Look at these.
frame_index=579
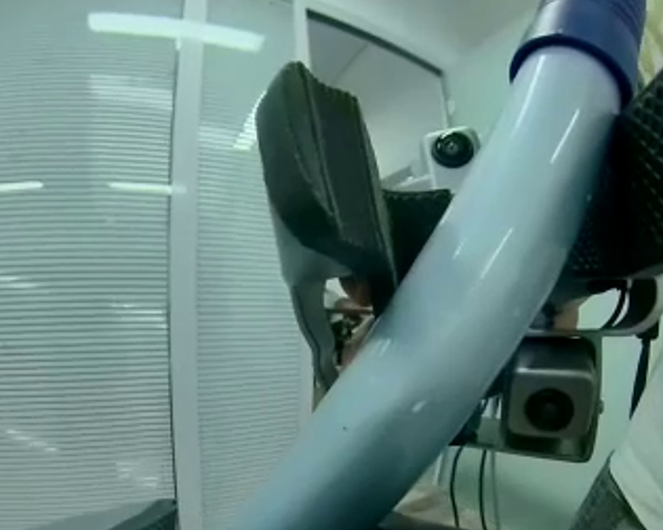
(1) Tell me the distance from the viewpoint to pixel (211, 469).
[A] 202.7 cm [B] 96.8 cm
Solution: [B]
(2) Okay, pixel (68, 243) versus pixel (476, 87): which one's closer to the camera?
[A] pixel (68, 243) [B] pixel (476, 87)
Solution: [A]
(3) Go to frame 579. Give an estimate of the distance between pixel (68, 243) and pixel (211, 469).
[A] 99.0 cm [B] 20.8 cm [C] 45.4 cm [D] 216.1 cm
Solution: [A]
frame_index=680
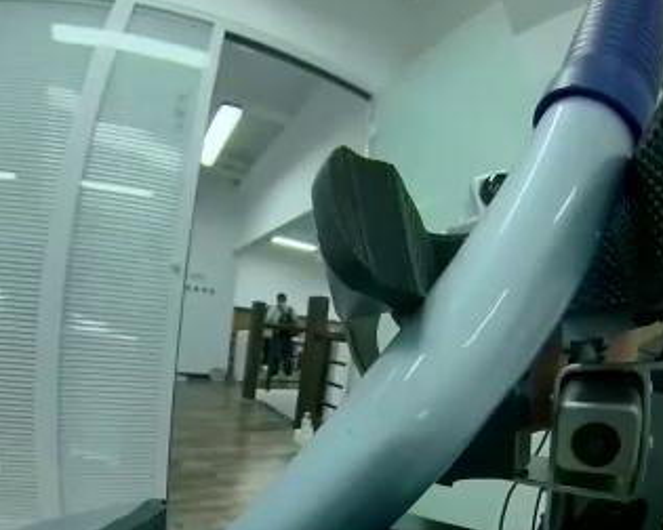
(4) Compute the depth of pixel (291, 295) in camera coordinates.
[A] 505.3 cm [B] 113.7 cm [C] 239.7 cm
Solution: [A]
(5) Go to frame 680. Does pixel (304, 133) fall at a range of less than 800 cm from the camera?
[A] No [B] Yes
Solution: [B]
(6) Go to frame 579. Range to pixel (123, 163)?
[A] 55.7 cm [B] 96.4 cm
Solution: [B]
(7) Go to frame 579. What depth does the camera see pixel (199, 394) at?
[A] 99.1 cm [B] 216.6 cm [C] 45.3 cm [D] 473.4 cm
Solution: [A]
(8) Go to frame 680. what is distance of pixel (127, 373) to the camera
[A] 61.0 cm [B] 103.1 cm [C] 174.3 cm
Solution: [B]
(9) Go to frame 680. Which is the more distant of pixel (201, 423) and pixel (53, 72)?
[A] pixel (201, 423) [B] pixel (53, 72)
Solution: [A]
